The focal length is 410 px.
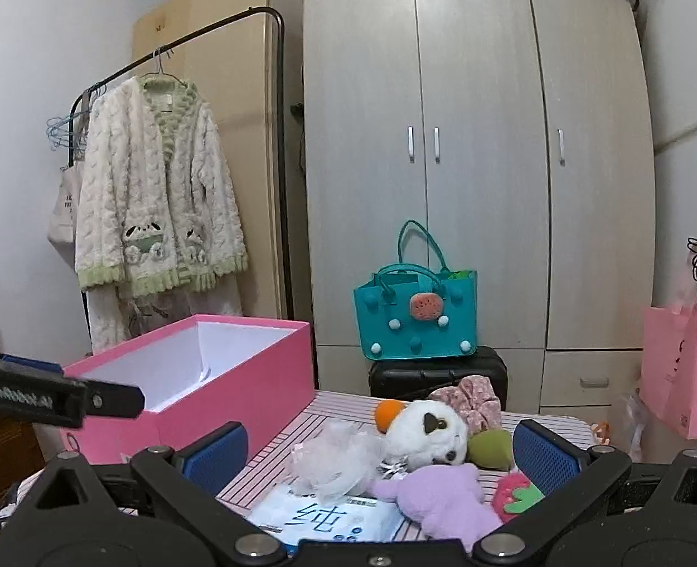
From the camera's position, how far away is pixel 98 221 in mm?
913

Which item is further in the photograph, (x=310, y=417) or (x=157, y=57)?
(x=157, y=57)

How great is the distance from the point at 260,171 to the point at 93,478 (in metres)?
1.372

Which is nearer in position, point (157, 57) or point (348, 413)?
point (348, 413)

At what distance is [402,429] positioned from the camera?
36.4cm

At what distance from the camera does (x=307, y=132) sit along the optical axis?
46.84 inches

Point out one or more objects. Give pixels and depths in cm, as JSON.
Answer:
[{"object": "pink scrunchie", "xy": [469, 394], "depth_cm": 45.1}, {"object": "wipes pack", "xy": [324, 522], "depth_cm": 29.0}, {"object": "strawberry toy", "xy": [513, 494], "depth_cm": 27.9}, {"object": "wardrobe", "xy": [474, 168], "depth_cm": 109.1}, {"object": "white panda plush", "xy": [430, 431], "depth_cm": 34.6}, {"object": "green ball", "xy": [488, 448], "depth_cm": 36.7}]

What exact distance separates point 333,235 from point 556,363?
2.507ft

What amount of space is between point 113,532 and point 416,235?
1144 mm

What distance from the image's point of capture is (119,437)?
31.5cm

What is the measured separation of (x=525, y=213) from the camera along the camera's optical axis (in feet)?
3.524

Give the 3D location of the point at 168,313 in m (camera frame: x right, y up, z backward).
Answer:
(-0.686, -0.099, -1.477)

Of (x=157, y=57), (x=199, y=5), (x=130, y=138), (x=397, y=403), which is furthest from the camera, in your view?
(x=199, y=5)

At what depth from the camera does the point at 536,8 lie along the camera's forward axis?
0.955 m

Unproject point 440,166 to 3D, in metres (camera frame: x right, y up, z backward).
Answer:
(0.251, 0.333, -1.114)

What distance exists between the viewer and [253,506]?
33.3 centimetres

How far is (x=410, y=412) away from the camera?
14.54 inches

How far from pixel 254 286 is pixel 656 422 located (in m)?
1.348
